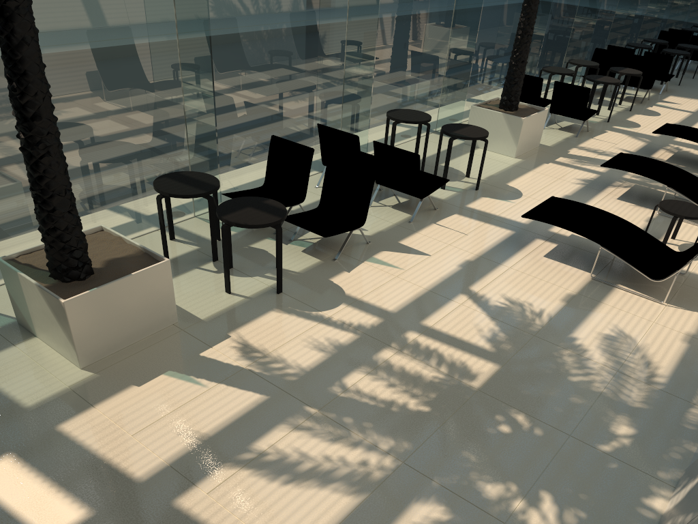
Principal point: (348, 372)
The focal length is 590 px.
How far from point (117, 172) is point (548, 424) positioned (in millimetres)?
5026

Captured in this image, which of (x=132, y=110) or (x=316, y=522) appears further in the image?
(x=132, y=110)

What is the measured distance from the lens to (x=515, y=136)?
9950 mm

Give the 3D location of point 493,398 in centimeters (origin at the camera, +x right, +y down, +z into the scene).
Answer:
(121, 21, 498)

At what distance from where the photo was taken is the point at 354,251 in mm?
6947

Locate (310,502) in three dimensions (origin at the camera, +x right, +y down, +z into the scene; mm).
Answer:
(-258, 868, 3976)

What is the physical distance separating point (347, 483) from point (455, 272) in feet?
11.2

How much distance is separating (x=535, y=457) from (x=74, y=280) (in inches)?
153

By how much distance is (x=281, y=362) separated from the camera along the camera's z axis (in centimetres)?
516

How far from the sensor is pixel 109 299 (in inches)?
190

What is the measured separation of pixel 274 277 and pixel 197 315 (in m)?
1.05

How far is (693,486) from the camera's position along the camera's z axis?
12.8 feet

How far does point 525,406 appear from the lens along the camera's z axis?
4924mm

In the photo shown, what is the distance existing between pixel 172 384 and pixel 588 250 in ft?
17.6

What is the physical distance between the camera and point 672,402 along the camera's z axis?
201 inches

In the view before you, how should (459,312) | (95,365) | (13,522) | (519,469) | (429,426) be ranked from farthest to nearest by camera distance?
(459,312) → (95,365) → (429,426) → (519,469) → (13,522)

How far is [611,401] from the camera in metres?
5.05

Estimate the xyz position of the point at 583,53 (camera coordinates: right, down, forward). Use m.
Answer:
(5.53, -7.51, 13.99)

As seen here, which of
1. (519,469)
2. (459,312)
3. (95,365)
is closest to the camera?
(519,469)

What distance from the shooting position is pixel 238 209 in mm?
5777

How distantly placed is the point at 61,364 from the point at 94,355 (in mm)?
283

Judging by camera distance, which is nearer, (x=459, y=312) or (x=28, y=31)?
(x=28, y=31)

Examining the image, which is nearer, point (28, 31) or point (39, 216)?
point (28, 31)
